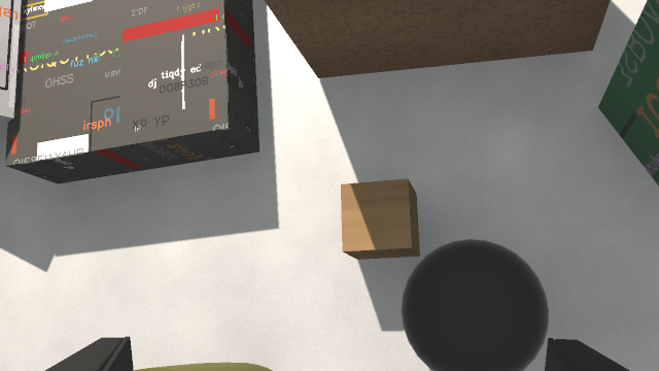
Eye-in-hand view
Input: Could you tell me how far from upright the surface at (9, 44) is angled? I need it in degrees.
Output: 27
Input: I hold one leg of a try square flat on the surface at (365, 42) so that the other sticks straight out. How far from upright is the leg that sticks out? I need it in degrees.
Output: 90
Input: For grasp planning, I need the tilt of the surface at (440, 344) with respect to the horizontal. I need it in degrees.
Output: 37
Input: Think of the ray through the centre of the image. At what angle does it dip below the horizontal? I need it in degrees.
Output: 70
